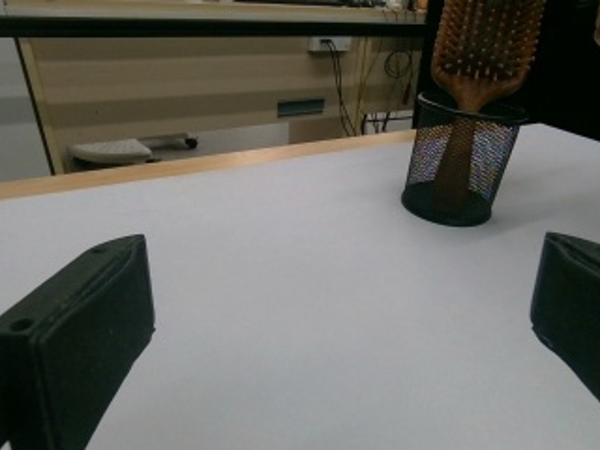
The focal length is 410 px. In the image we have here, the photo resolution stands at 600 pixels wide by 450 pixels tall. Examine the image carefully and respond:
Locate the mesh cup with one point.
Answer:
(460, 158)

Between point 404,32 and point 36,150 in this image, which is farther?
point 404,32

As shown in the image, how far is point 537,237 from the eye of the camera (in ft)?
1.14

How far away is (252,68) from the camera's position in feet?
4.79

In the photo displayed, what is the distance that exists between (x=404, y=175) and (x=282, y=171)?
134 millimetres

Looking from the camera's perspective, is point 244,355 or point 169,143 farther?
point 169,143

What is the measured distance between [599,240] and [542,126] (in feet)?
1.24

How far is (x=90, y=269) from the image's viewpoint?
74 millimetres

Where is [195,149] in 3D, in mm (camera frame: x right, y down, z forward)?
(-551, -402, 2151)

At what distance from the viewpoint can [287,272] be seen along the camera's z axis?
0.28m

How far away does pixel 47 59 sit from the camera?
3.790 feet

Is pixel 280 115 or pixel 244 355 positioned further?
pixel 280 115

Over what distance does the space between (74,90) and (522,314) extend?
4.468ft

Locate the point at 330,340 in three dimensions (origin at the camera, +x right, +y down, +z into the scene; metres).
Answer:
(0.018, 0.066, 0.232)

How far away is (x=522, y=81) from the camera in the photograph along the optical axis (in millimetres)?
356

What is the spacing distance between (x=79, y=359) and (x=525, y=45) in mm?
399

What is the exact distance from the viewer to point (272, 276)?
0.923ft

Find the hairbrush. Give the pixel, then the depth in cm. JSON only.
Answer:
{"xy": [484, 45], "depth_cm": 34.6}

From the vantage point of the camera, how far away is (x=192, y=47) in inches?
52.39
